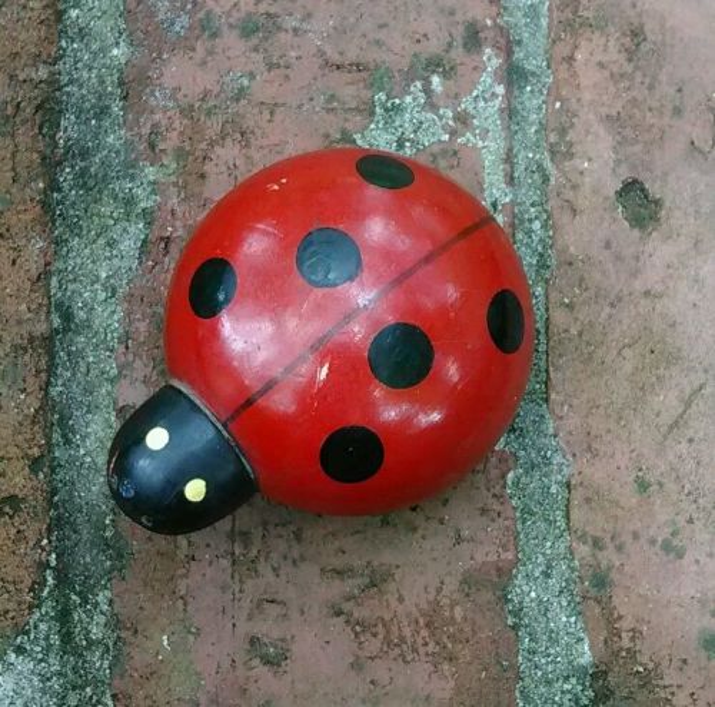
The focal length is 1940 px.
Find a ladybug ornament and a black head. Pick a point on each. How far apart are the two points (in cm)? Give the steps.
Ladybug ornament: at (331, 347), depth ≈ 38.1 cm
Black head: at (176, 467), depth ≈ 39.6 cm
Gap in the image plane ≈ 4.0 cm
Depth gap = 39.6 − 38.1 = 1.5 cm
Distance = √(gap in the image plane² + depth gap²) = √(4.0² + 1.5²) = 4.3 cm
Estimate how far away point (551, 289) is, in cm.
43.7
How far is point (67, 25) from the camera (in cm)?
43.7
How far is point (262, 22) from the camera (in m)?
0.44
